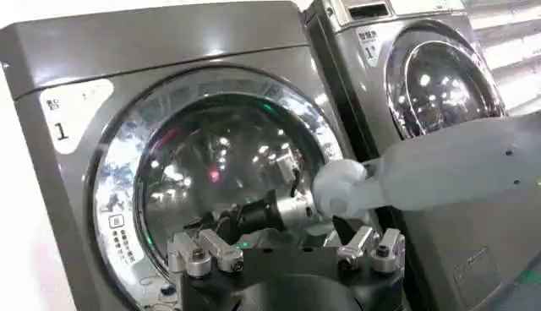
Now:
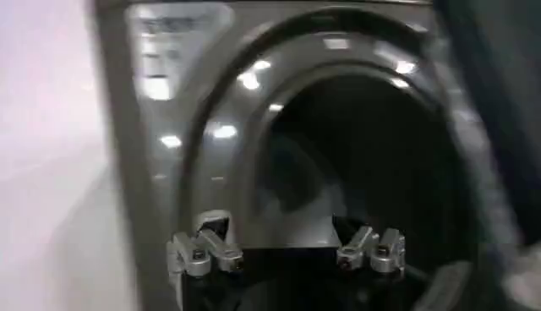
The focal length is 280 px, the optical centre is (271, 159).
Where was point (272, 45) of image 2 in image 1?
[133, 108]
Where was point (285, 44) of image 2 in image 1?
[142, 106]
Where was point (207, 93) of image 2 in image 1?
[91, 146]
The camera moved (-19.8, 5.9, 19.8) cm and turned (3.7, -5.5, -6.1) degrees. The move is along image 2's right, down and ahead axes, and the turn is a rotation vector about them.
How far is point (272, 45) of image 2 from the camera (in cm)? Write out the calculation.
Same point in image 1: (133, 108)
Lens distortion: small
With the camera's turn undone = (133, 108) rotated by (-3.7, 5.5, 6.1) degrees = (171, 116)
Parallax in x = 171 − 272 = -101 px
Pixels from centre = 171 − 271 = -100 px
Depth = (focal length × move right − pixels from centre × move ahead) / parallax = (280 × (-19.8) − (-100) × 19.8) / (-101) = (-5544 − (-1980)) / (-101) = -3564 / (-101) = 35.3 cm
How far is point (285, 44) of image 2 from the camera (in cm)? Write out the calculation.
Same point in image 1: (142, 106)
Lens distortion: small
With the camera's turn undone = (142, 106) rotated by (-3.7, 5.5, 6.1) degrees = (180, 115)
Parallax in x = 180 − 285 = -105 px
Pixels from centre = 180 − 271 = -91 px
Depth = (focal length × move right − pixels from centre × move ahead) / parallax = (280 × (-19.8) − (-91) × 19.8) / (-105) = (-5544 − (-1801.8)) / (-105) = -3742.2 / (-105) = 35.6 cm
